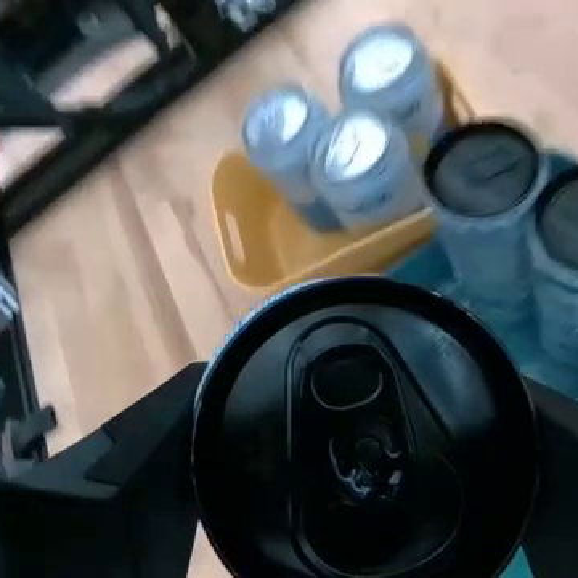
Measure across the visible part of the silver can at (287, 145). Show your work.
True size ~ 9.1 cm
Opposite edges: (281, 86), (295, 211)
Size in pixels = sqrt((295 - 281)**2 + (211 - 86)**2) = 126 px
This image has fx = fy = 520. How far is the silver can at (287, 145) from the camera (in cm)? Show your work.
Distance from the camera = focal length * true size / size in pixels = 520 * 9.1 / 126 = 37.6 cm
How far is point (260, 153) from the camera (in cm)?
36.5
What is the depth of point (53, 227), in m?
0.649
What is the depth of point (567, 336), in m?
0.284
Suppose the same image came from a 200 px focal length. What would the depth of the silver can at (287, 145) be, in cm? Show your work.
Distance from the camera = focal length * true size / size in pixels = 200 * 9.1 / 126 = 14.4 cm
